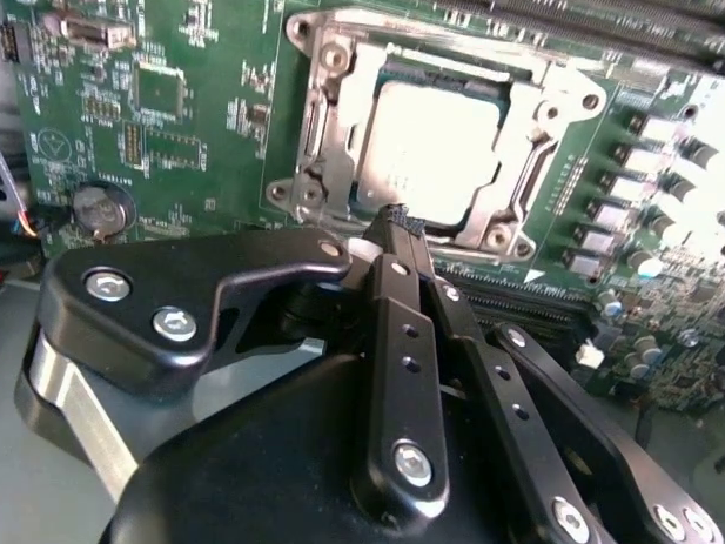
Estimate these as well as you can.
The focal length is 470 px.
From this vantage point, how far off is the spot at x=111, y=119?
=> 16.2 cm
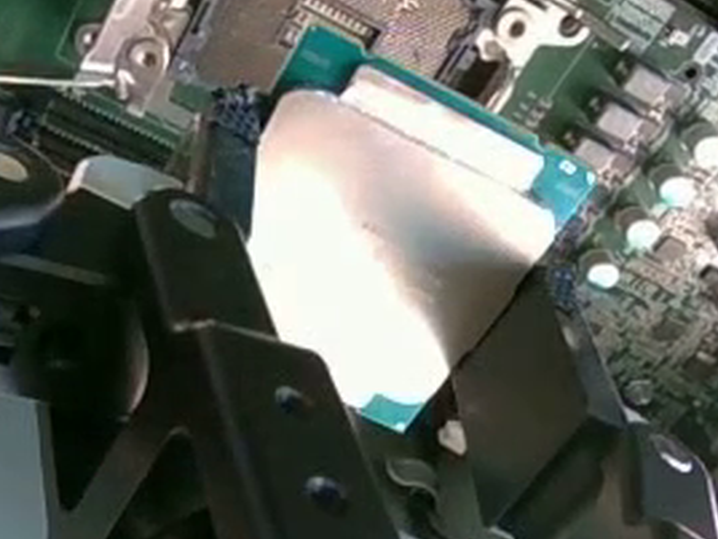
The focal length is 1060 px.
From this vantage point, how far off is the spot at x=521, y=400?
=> 14.3 cm
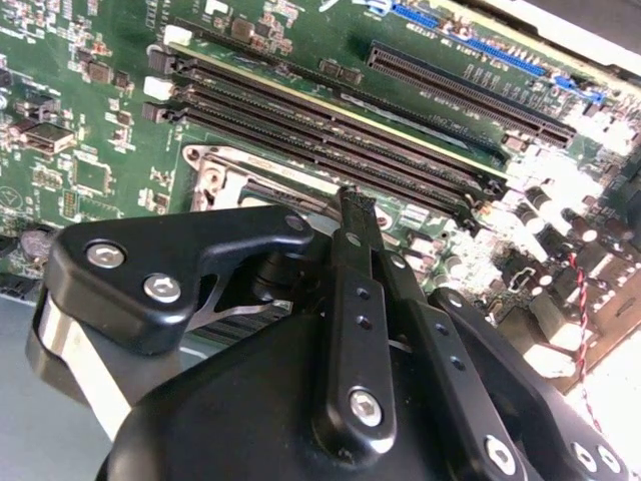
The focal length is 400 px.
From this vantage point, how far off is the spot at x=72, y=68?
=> 16.4 cm
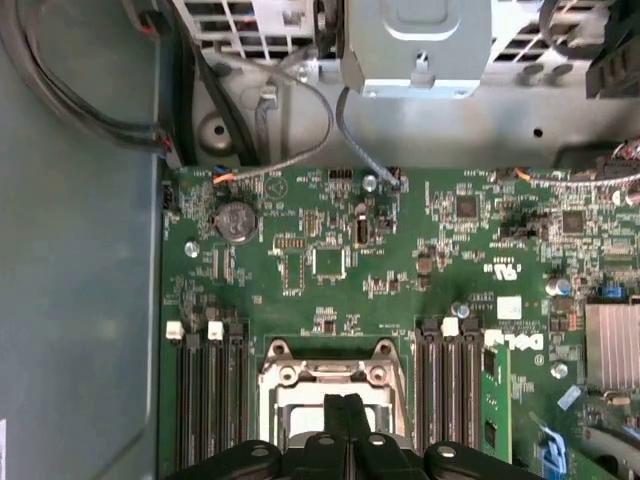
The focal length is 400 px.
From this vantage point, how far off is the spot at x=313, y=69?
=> 22.5 cm
